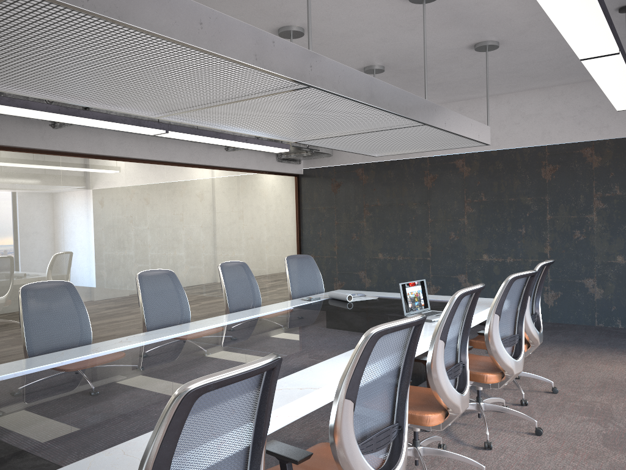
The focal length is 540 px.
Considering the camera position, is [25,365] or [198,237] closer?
[25,365]

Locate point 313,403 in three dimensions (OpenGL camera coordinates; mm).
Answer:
(4, -775, -2495)

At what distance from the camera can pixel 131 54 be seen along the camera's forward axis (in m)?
2.46

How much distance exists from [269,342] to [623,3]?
4180 millimetres

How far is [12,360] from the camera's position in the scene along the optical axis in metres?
5.92

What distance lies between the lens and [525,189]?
26.0 ft

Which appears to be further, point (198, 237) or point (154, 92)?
point (198, 237)

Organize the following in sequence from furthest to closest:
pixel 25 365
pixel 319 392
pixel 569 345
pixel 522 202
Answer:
pixel 522 202 → pixel 569 345 → pixel 25 365 → pixel 319 392

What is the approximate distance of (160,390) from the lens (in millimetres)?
2593

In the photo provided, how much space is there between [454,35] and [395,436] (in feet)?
14.3

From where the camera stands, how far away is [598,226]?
7397mm

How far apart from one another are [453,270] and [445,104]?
8.57 ft

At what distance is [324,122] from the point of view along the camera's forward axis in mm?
4279

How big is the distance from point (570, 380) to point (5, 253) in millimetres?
5886

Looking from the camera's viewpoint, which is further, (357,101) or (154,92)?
(357,101)

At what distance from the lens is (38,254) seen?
6.17 m

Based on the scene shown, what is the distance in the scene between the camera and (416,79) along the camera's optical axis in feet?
23.2

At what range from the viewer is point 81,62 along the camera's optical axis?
2.56 meters

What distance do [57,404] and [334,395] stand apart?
1266 millimetres

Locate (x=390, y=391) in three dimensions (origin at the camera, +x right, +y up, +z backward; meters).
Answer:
(0.33, -0.67, -2.30)

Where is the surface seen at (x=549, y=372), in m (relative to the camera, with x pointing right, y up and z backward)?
(2.31, -1.34, -5.31)

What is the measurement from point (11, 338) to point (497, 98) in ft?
23.5

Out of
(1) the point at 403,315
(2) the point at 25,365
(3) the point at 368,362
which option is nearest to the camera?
(3) the point at 368,362
